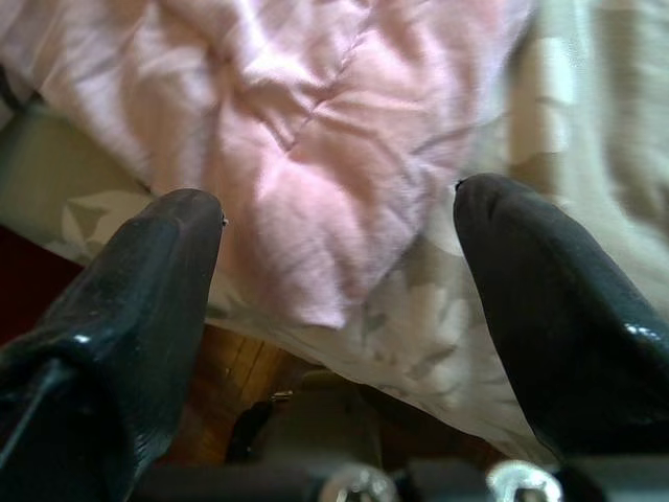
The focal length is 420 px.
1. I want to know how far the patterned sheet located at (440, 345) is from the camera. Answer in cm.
14.2
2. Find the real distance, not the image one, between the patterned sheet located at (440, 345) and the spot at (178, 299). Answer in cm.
10.1
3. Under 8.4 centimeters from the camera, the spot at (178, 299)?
yes
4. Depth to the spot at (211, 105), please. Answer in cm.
11.5
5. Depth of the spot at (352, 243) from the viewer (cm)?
11.0
